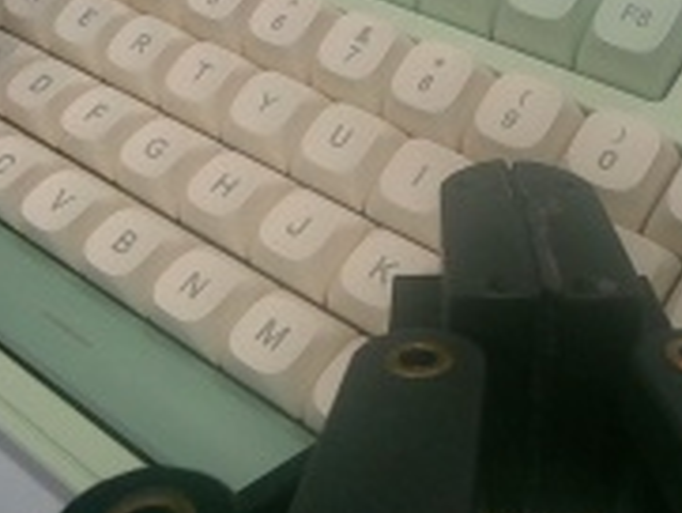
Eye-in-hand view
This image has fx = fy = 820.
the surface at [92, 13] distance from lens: 193 mm.
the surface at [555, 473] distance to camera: 72 mm.
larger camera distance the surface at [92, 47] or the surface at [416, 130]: The surface at [92, 47].
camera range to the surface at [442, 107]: 150 mm.
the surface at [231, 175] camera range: 160 mm.
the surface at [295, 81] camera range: 166 mm.
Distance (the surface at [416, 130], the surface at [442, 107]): 8 mm.
